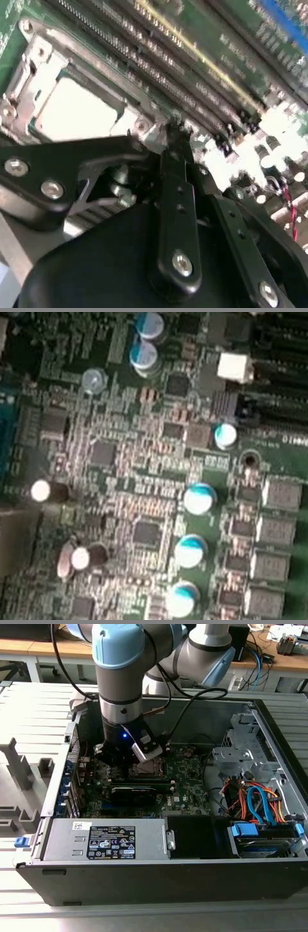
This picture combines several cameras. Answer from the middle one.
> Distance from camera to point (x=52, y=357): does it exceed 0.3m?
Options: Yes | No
No
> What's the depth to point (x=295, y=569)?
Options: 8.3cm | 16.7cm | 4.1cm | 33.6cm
16.7cm
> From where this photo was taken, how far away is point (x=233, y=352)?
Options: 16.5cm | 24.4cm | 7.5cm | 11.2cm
16.5cm
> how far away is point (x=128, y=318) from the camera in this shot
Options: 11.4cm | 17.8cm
17.8cm
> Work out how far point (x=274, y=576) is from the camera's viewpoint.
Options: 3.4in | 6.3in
6.3in
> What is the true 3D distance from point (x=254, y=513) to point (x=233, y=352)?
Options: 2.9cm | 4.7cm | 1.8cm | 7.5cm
4.7cm
